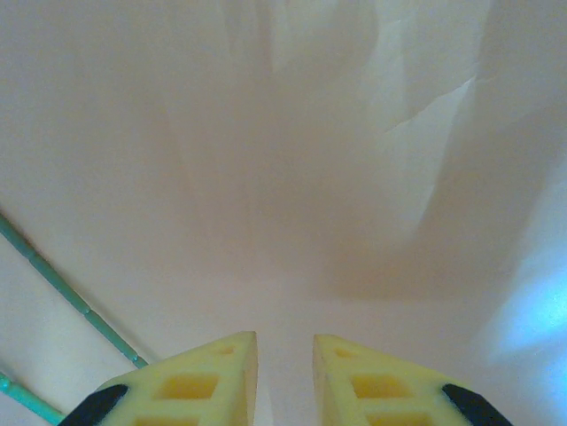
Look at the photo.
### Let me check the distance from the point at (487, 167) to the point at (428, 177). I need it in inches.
0.5 in

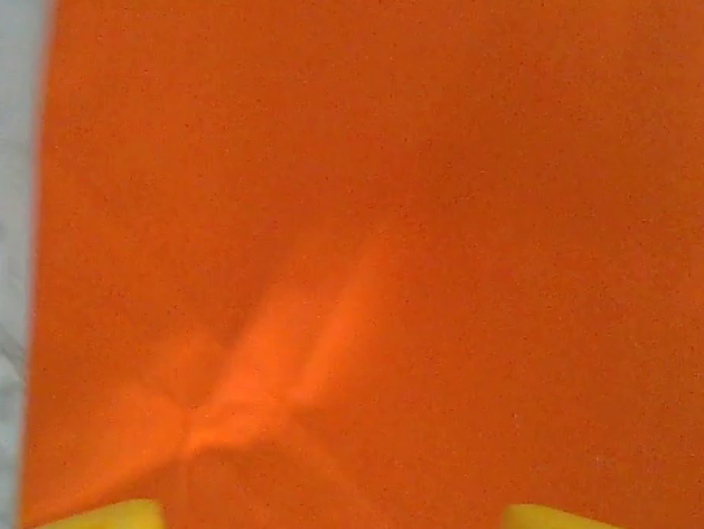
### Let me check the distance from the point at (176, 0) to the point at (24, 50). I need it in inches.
2.9 in

